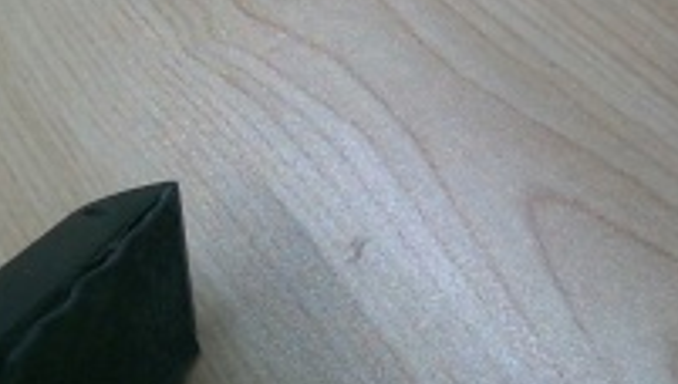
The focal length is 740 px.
1. What's the depth to the surface at (166, 32) in m? Number only.
0.129
2. camera to the surface at (305, 311) distance pls
[m] Number only.
0.103
3. Along the viewing direction, how far away is the surface at (146, 96) in m? Number only.
0.123
4. Estimate how far the surface at (561, 112) lies from the surface at (166, 32) in the physical scene. [m] Number only.
0.067
5. Please tell me the depth of the surface at (193, 197) as seen from the camera. [m] Number only.
0.114
6. Tell me the distance between the surface at (446, 375) and the surface at (305, 311). [m] Number only.
0.021
